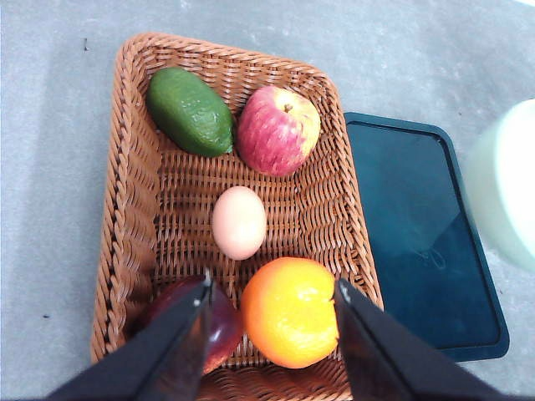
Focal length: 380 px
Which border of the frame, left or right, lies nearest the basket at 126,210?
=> left
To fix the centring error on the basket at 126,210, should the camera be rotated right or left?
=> left
